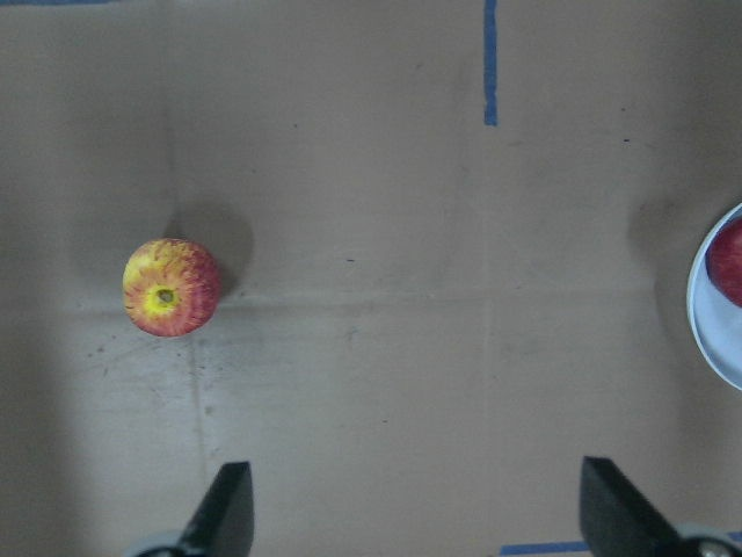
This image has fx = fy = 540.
**Teleop check: in the wrist view, should I jog up or down to line up with the apple seen at x=171, y=275, and how far (millimeters)? Roughly is fine. Answer in a sentence.**
Viewed through the wrist-mounted camera, the apple seen at x=171, y=275 is displaced vertically from the gripper's boresight by 39 mm up.

**how far left-right is the apple seen at x=171, y=275 relative to the hand
Use millimeters. Roughly is fine. Answer in a sentence.**
The left/right gap between the gripper fingers and the apple seen at x=171, y=275 measures 152 mm to the left.

**In this wrist-cam shot, is the plate seen at x=714, y=318 on the left or the right side of the fingers? Answer in a sentence.**
From the hand's current position, the plate seen at x=714, y=318 is to the right.

**How far forward along the tool axis does the plate seen at x=714, y=318 sit relative to the gripper's fingertips (millimeters)? Roughly is fine. Answer in a sentence.**
The remaining forward travel before the fingers are even with the plate seen at x=714, y=318 is 290 mm.

**After a 100 mm push forward along its pointing axis, is the end effector still shy of the apple seen at x=171, y=275? Reply YES or NO.**
YES

